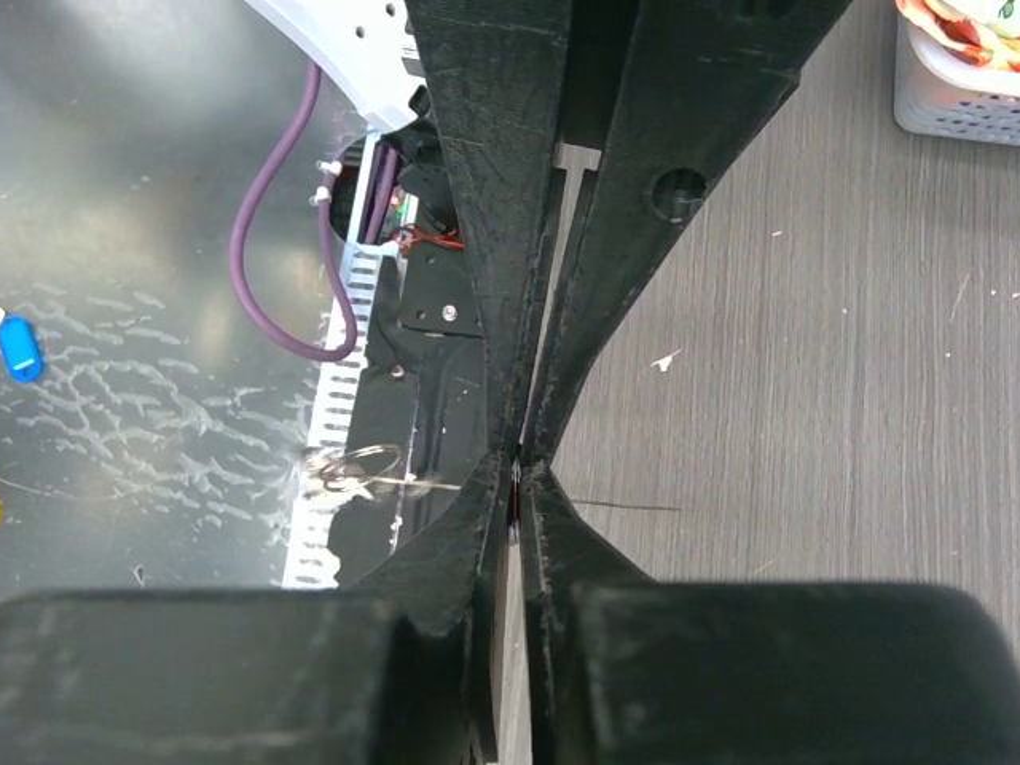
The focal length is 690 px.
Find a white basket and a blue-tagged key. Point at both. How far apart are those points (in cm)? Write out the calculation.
White basket: at (969, 102), depth: about 41.7 cm
Blue-tagged key: at (16, 341), depth: about 46.8 cm
Gap across the image: about 63.7 cm
Depth gap = 46.8 - 41.7 = 5.1 cm
Distance = sqrt(gap across the image^2 + depth gap^2) = sqrt(63.7^2 + 5.1^2) = 63.9 cm
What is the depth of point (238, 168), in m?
0.49
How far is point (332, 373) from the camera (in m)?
0.47
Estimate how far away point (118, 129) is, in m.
0.50
